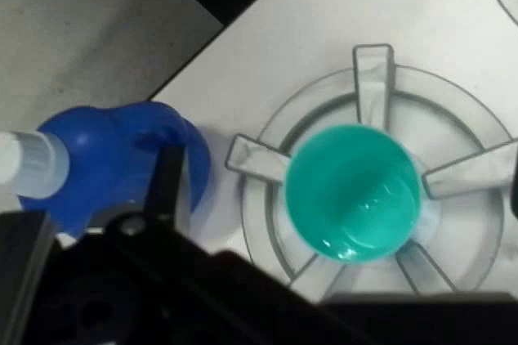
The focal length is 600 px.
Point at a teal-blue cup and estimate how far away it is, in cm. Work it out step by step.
Location: (354, 181)
Opposite edges: (342, 125), (364, 261)
Apparent size = √((364 - 342)² + (261 - 125)²) = 138 px
Actual size ≈ 4.7 cm
Distance from the camera = focal length × actual size / apparent size = 600 × 4.7 / 138 = 20.4 cm
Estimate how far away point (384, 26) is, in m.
0.30
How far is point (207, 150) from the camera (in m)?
0.30
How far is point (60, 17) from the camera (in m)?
1.04
